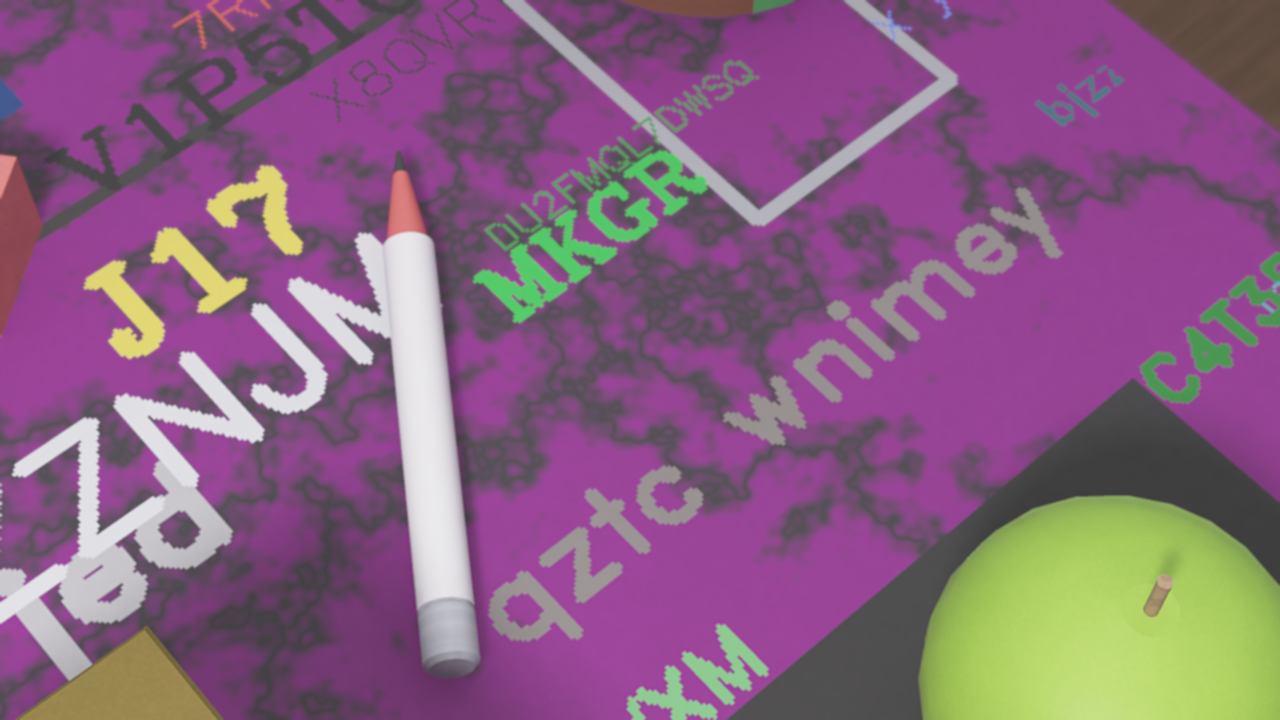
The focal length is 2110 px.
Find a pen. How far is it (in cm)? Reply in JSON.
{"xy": [428, 441], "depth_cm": 40.3}
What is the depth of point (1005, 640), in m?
0.336
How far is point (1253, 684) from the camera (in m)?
0.330
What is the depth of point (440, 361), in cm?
41.5
